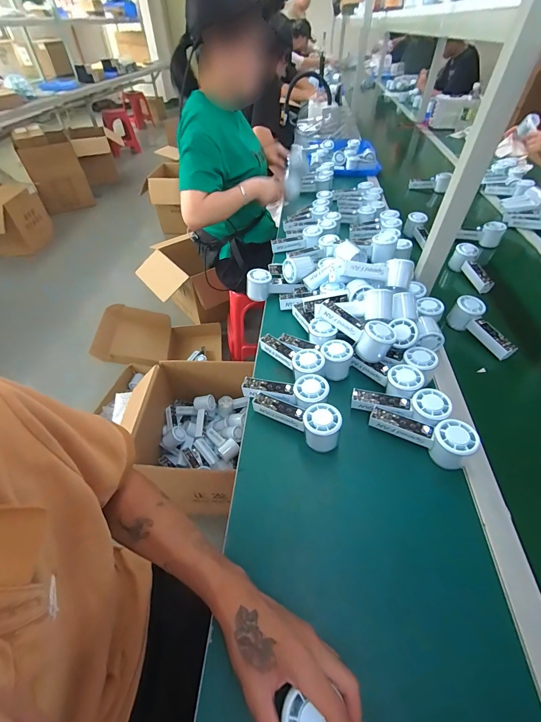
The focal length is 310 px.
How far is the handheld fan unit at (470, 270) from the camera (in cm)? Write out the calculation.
Edge pixels: (453, 251), (494, 284)
Real span ≈ 13.9 cm
Apparent span = √((494 - 453)² + (284 - 251)²) = 53 px
Distance = focal length · real span / apparent span = 310 · 13.9 / 53 = 81.3 cm
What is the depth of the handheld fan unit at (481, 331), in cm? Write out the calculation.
Edge pixels: (453, 306), (517, 349)
Real span ≈ 16.6 cm
Apparent span = √((517 - 453)² + (349 - 306)²) = 77 px
Distance = focal length · real span / apparent span = 310 · 16.6 / 77 = 66.8 cm
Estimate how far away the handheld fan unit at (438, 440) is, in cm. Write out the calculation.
Edge pixels: (372, 409), (464, 464)
Real span ≈ 17.0 cm
Apparent span = √((464 - 372)² + (464 - 409)²) = 107 px
Distance = focal length · real span / apparent span = 310 · 17.0 / 107 = 49.3 cm
